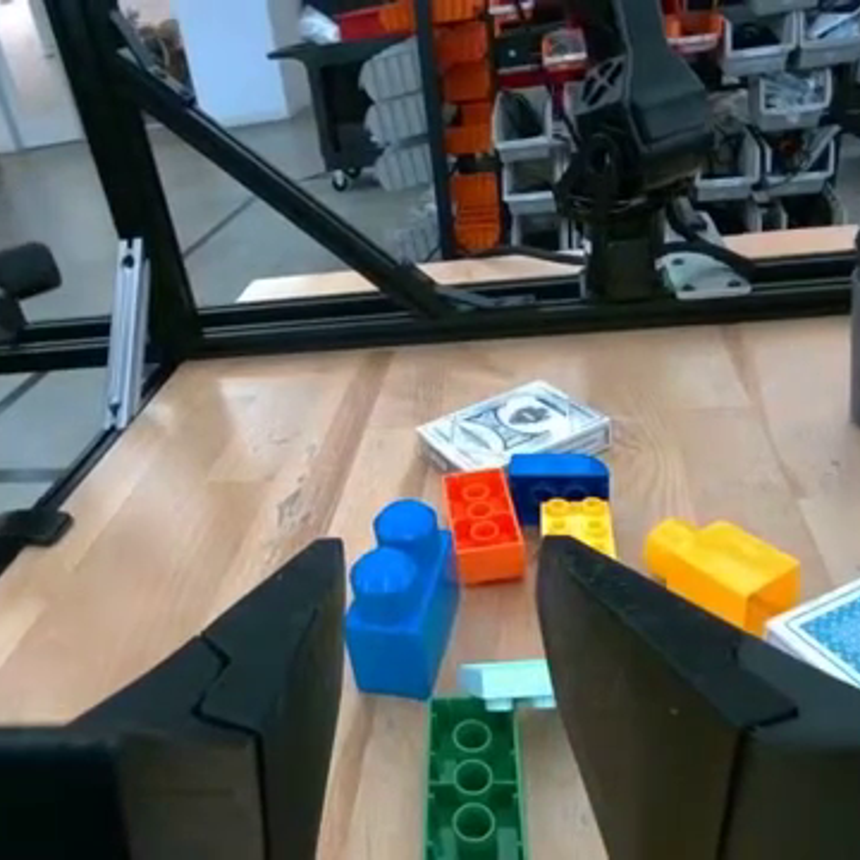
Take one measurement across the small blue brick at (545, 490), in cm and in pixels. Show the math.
Actual size: about 4.5 cm
Endpoints: (512, 490), (607, 490)
Size in the image = 607 - 512 = 95 px
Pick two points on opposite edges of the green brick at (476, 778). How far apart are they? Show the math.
Actual size: about 3.1 cm
Endpoints: (426, 778), (519, 778)
Size in the image = 519 - 426 = 93 px
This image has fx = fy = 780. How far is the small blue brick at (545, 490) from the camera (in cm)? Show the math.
Depth = focal length * actual size / size in the image = 780 * 4.5 / 95 = 36.9 cm
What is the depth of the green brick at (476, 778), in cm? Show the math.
Depth = focal length * actual size / size in the image = 780 * 3.1 / 93 = 26.0 cm
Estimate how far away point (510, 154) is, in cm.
238.5
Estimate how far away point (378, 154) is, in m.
2.656
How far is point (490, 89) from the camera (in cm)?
235.3
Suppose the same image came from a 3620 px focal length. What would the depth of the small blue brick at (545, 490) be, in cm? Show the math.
Depth = focal length * actual size / size in the image = 3620 * 4.5 / 95 = 171.5 cm
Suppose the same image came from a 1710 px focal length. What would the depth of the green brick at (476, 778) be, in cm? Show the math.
Depth = focal length * actual size / size in the image = 1710 * 3.1 / 93 = 57.0 cm
